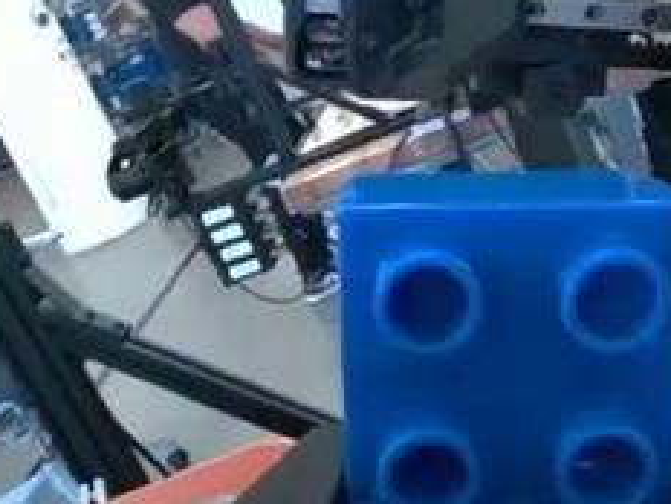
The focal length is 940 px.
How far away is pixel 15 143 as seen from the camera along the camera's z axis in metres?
4.96

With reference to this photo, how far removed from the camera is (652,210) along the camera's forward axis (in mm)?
79

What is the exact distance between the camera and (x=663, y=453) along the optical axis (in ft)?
0.27

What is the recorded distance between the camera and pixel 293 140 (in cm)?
217.8

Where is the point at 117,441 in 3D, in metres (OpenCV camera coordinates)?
(-0.148, 0.131, 0.651)

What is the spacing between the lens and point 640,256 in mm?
78

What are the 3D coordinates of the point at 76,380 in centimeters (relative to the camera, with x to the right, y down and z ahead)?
(-17.0, 8.6, 63.5)

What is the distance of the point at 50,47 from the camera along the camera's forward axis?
4905 mm

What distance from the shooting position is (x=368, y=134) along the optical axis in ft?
6.39

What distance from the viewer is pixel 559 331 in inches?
3.20

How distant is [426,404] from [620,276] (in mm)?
21

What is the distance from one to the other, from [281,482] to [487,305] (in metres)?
0.03

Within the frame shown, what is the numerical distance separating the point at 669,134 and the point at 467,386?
2.64 metres

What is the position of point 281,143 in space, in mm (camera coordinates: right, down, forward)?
(-115, -245, 2166)

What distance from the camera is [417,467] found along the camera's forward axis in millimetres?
85
